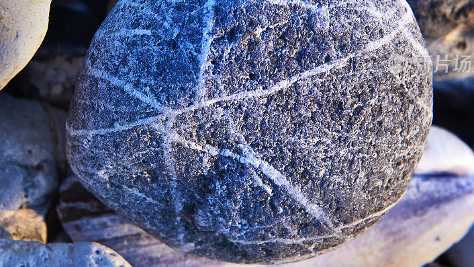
Operator: Estimate the camera's range to the rough pitted rock at 255,93.
(A) 113 mm
(B) 196 mm
Robot: A
